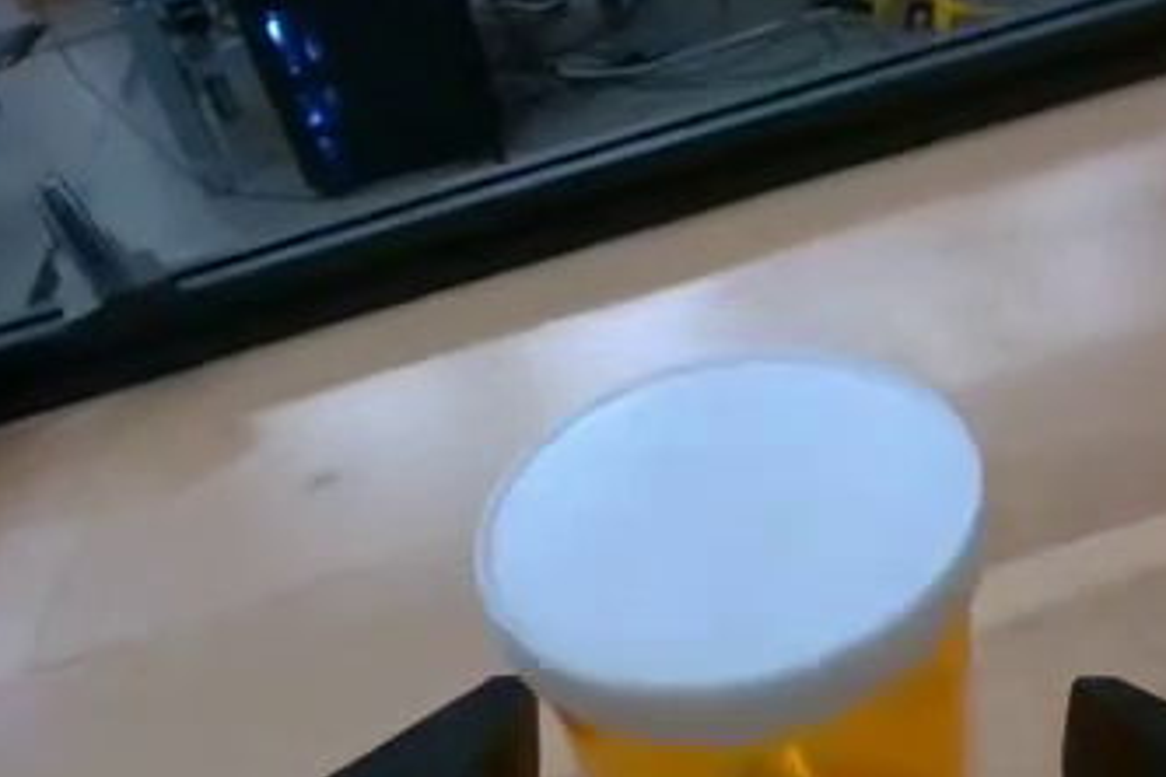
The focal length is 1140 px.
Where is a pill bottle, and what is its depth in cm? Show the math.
Position in the image: (733, 526)
Edge pixels: (536, 689), (966, 703)
Size in pixels = sqrt((966 - 536)^2 + (703 - 689)^2) = 430 px
Real size ≈ 3.8 cm
Distance from the camera = focal length * real size / size in pixels = 1140 * 3.8 / 430 = 10.1 cm
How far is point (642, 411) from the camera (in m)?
0.108
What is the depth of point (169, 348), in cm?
28.3
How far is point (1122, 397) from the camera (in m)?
0.214
